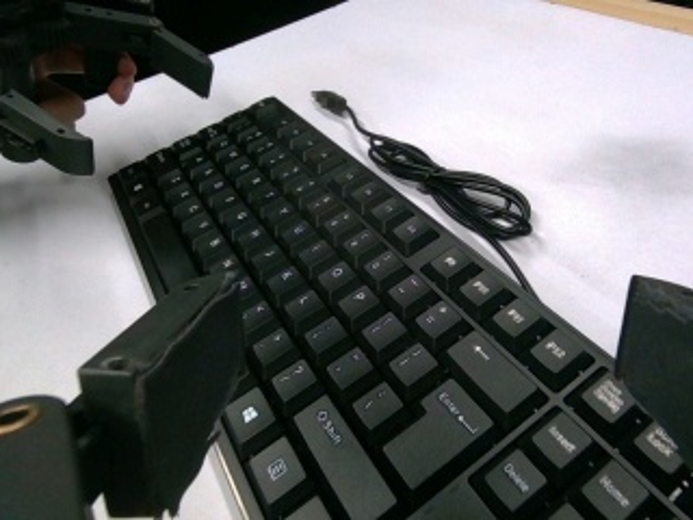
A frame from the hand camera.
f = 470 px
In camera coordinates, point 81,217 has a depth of 33 cm.
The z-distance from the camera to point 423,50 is 40 cm.
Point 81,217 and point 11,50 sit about 11 cm from each other.
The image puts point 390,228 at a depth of 22 cm.
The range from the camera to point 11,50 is 25 cm.
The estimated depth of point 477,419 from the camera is 15 cm.
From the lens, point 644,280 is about 8 cm away.
